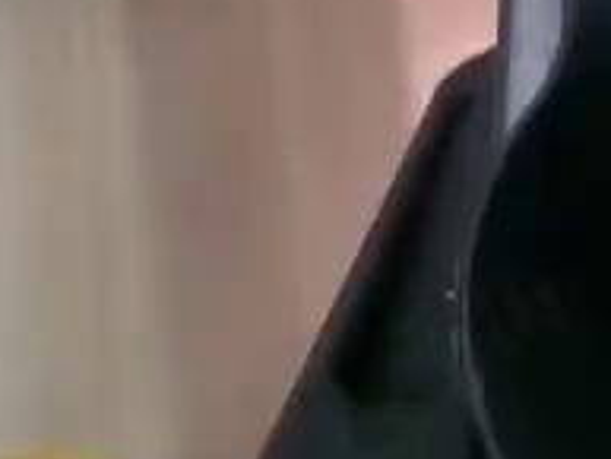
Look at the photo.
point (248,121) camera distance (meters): 0.565
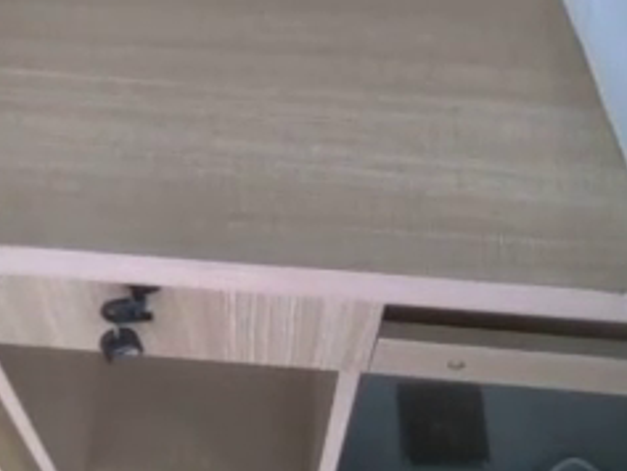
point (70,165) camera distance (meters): 0.485
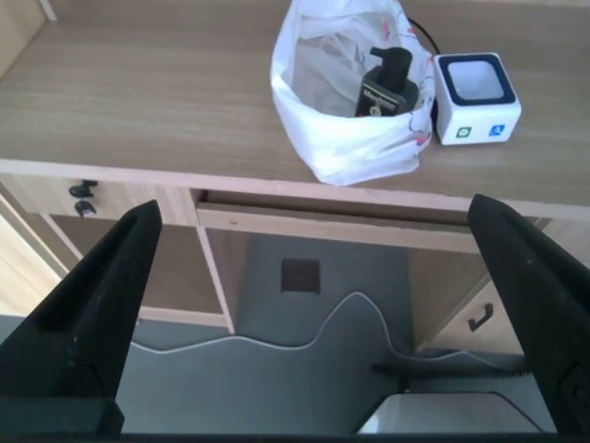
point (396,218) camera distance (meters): 0.613
